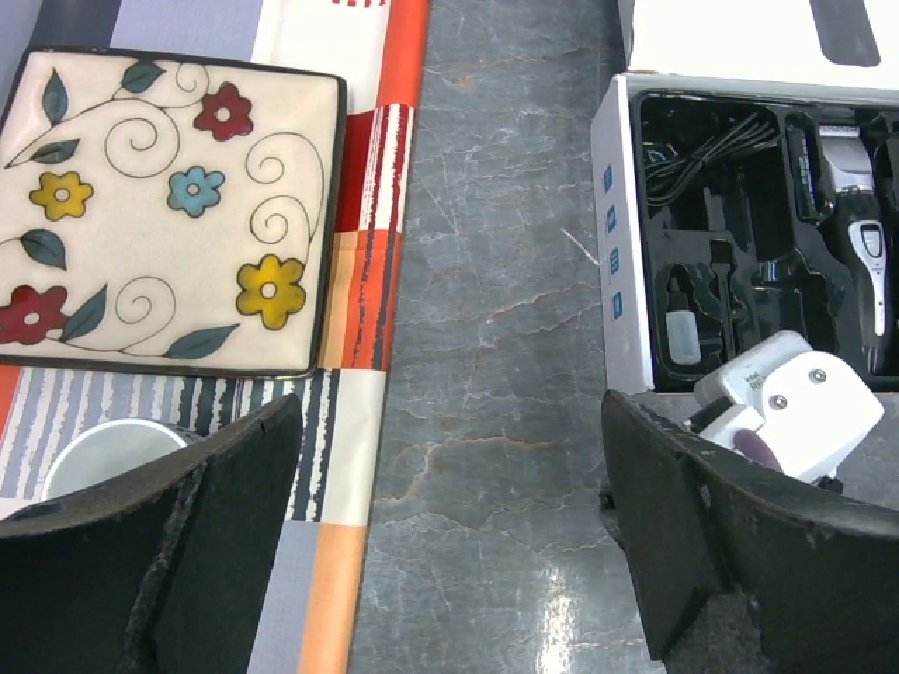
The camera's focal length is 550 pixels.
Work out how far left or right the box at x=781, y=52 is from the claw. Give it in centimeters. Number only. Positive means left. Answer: -22.2
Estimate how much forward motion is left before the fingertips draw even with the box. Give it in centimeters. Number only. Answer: 30.4
